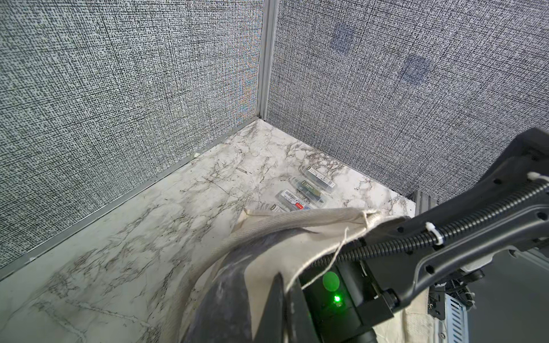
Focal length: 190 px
What is the distance between the spot at pixel (402, 115) and the spot at pixel (216, 48), measured point to point (m)? Roughly is fine. Use a full sentence.
The straight-line distance between the spot at pixel (402, 115) and the spot at pixel (216, 48) is 0.59 m.
Checking: how far is the spot at pixel (410, 197) from the spot at pixel (122, 293) (m)? Roughly is fine. Use a full sentence.
The vector from the spot at pixel (410, 197) to the spot at pixel (122, 293) has a length of 0.86 m.
The spot at pixel (402, 115) closer than 0.9 m to the lens? (yes/no)
Yes.
Checking: how far is the spot at pixel (271, 63) from my camera right now (m)? Roughly is fine. Use a full sentence.
The camera depth at the spot at pixel (271, 63) is 0.74 m.
Need depth of the spot at pixel (122, 293) from the camera. [m] Roughly is fine. Use a full sentence.
Looking through the camera, the spot at pixel (122, 293) is about 0.36 m away.
Using depth, how far is the spot at pixel (59, 240) from the spot at pixel (131, 231) (m)? Roughly is fine. Use a full sentence.
The distance of the spot at pixel (59, 240) from the spot at pixel (131, 231) is about 0.13 m.
What is the distance between the camera and the spot at pixel (59, 240) (m)? Roughly is fine. Use a full sentence.
The distance from the camera to the spot at pixel (59, 240) comes out to 0.40 m.
From where this photo was taken, how far away is the spot at pixel (410, 197) (m)? Roughly is fine. Use a full sentence.
The estimated depth of the spot at pixel (410, 197) from the camera is 0.71 m.
